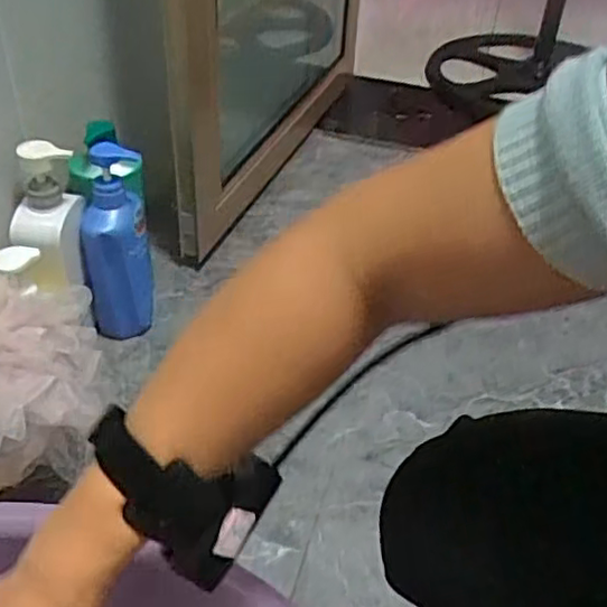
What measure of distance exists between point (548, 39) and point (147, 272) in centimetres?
96.8

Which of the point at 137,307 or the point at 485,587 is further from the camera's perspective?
the point at 137,307

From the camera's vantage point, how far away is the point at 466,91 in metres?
1.539

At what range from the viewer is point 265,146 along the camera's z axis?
1074 mm

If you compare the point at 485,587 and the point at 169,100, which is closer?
the point at 485,587

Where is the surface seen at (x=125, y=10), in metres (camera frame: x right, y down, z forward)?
(-0.167, -0.275, 0.704)

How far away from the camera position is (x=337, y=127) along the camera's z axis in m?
1.363

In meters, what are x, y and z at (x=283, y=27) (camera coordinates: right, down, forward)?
(-0.038, -0.537, 1.450)

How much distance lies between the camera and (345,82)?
4.413 ft

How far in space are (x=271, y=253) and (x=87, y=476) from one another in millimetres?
131

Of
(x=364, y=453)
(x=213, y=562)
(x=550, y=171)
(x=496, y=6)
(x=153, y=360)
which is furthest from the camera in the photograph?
(x=496, y=6)

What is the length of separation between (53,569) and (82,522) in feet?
0.077

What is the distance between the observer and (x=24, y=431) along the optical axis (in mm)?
575

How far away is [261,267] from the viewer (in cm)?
33.8

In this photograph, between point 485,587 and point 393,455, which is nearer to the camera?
point 485,587

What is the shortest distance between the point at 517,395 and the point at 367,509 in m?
0.256

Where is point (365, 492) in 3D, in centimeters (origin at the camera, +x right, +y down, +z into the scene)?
(6.6, 20.2, 78.7)

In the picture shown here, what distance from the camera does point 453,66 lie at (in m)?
1.537

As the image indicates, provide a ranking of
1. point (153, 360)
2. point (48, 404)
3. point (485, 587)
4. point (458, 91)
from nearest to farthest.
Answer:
point (485, 587) < point (48, 404) < point (153, 360) < point (458, 91)

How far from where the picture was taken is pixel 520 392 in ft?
2.936

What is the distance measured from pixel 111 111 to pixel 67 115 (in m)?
0.052

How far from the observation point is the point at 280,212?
1.139 meters

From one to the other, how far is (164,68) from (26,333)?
39.6 centimetres
